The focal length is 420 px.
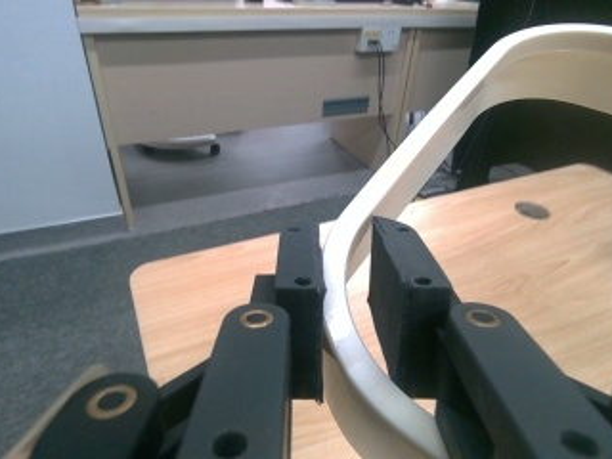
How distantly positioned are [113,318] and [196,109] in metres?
0.727

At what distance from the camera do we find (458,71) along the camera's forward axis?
176.9cm

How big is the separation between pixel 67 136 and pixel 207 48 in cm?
51.3

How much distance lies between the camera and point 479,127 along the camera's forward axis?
5.175 feet

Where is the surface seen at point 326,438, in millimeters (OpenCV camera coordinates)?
(15, 154, 305)

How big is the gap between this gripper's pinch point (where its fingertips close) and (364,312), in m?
0.323

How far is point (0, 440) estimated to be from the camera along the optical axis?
87.3 cm

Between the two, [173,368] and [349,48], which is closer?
[173,368]

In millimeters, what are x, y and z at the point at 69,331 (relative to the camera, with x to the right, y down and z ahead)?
(-639, 277, 1112)

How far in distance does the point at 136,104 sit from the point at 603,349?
135.2 cm

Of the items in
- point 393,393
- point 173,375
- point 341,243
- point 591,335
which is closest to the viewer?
point 393,393

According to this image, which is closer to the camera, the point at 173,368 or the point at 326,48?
the point at 173,368

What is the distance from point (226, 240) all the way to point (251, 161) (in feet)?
2.130

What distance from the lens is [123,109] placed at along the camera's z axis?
1.321m

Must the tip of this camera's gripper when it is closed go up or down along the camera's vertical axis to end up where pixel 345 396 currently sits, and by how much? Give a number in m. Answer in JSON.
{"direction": "down", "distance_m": 0.026}

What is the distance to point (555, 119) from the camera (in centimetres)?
156.0

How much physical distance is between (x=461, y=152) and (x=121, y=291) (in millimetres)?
1367

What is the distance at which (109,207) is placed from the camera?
56.99 inches

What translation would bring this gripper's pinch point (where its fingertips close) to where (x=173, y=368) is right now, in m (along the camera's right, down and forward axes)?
(-0.121, 0.109, 0.234)

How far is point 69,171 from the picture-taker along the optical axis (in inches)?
52.05

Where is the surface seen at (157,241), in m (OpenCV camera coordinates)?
(-0.521, 0.044, 1.454)

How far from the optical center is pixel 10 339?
1079 millimetres

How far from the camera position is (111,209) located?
1453 mm

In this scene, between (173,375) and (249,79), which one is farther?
(249,79)

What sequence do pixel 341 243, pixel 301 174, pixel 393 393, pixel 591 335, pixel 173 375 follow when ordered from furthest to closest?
1. pixel 301 174
2. pixel 591 335
3. pixel 173 375
4. pixel 341 243
5. pixel 393 393

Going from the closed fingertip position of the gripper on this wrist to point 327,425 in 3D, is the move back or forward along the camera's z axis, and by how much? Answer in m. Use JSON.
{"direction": "forward", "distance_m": 0.199}

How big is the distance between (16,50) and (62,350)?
807 mm
